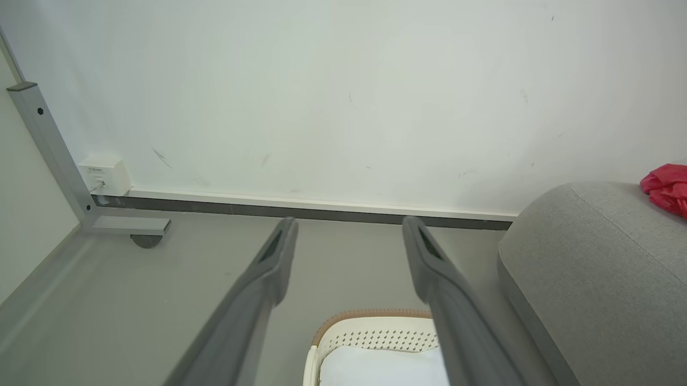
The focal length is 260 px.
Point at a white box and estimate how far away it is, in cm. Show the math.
Pixel: (101, 168)
Opposite edges: (96, 155), (112, 195)
Span in the image = √((112 − 96)² + (195 − 155)²) = 43 px
Physical span ≈ 11.0 cm
Depth = focal length × physical span / span in the image = 260 × 11.0 / 43 = 66.5 cm
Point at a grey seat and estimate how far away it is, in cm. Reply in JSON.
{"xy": [592, 261], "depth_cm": 43.0}
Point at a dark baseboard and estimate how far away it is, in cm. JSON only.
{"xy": [132, 202], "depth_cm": 73.8}
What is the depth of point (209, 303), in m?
0.569
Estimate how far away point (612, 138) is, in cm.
72.2
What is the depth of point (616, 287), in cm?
39.0
